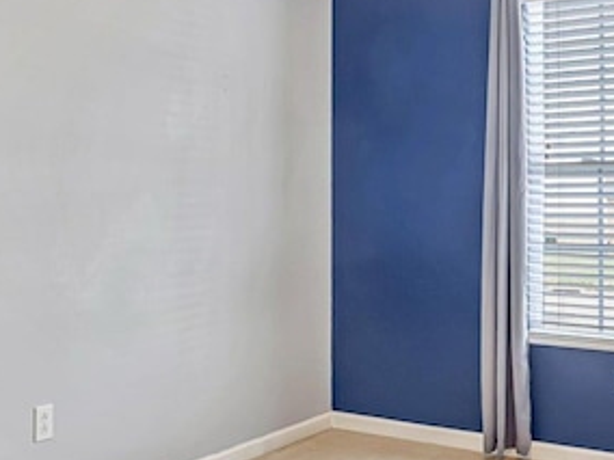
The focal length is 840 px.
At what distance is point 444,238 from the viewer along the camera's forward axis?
402cm

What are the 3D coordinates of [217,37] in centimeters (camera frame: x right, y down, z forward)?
(-38, -82, 360)

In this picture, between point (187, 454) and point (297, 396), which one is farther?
point (297, 396)

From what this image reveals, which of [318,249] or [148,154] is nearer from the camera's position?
[148,154]

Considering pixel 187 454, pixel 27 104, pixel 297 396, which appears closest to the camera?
pixel 27 104

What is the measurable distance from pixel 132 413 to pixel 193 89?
1.31 metres

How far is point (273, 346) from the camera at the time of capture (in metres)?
3.98

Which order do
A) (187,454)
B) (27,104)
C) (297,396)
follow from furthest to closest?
1. (297,396)
2. (187,454)
3. (27,104)

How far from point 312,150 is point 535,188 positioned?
113cm

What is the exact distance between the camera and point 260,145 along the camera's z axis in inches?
153

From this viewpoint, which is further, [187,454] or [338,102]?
[338,102]

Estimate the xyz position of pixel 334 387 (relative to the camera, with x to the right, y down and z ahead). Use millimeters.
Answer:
(143, 814, 4382)

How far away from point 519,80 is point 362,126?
0.89 metres

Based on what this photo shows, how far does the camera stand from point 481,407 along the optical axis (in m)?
3.90

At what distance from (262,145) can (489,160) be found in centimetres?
104

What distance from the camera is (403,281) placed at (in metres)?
4.15

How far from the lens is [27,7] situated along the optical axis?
280 centimetres

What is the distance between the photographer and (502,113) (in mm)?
3707

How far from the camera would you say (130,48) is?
3180mm

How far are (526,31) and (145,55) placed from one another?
1722 millimetres

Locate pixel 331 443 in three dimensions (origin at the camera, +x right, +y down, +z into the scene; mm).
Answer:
(121, 1013, 4024)

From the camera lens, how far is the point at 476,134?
3.91 meters

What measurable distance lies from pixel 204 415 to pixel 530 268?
5.19 ft
